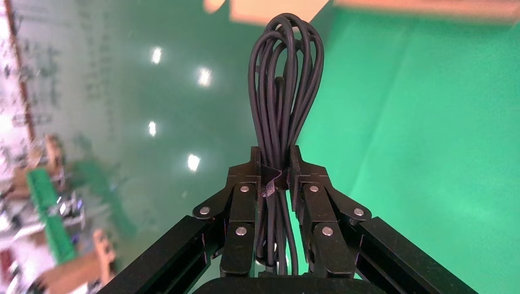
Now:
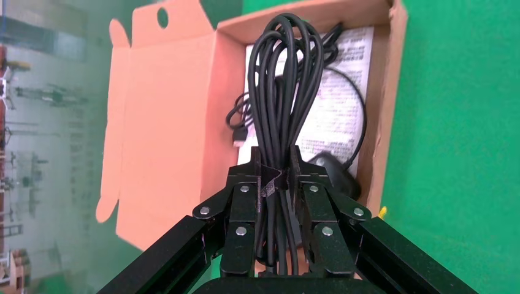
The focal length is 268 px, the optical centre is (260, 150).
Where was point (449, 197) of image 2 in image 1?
out of view
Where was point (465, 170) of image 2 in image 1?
out of view
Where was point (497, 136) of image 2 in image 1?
out of view
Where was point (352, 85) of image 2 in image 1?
out of view
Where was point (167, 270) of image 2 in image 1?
on the gripper
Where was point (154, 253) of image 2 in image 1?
on the gripper
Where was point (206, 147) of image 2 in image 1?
out of view
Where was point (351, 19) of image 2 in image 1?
out of view
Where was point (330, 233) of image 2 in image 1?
on the gripper
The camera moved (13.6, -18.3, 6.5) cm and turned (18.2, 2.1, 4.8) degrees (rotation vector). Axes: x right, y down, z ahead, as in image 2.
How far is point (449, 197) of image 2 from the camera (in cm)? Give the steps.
In image 1: out of view, so can't triangulate
Estimated depth ~ 18.9 cm
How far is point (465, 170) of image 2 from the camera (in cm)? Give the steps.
In image 1: out of view, so can't triangulate
Estimated depth ~ 18.4 cm
